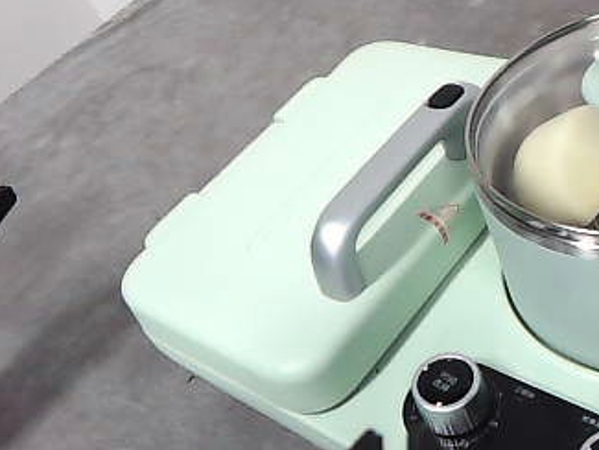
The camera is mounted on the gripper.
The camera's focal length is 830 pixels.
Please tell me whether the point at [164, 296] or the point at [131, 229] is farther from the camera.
The point at [131, 229]

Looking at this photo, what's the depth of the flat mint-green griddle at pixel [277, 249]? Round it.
45 cm

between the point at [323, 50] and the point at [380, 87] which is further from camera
The point at [323, 50]

